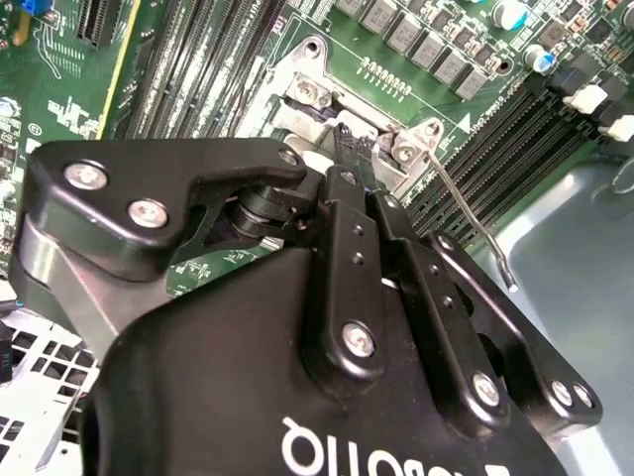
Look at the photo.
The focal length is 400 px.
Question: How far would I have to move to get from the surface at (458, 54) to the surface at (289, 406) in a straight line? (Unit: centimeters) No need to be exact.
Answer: 13 centimeters.

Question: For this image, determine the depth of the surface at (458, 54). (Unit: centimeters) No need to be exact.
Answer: 13 centimeters.

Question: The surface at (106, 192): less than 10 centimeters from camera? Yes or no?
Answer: Yes.

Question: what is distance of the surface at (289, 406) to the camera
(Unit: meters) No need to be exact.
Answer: 0.06 meters.

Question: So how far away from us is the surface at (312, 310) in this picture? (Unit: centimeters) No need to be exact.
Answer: 8 centimeters.

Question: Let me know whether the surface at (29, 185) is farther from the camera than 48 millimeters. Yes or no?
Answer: Yes.

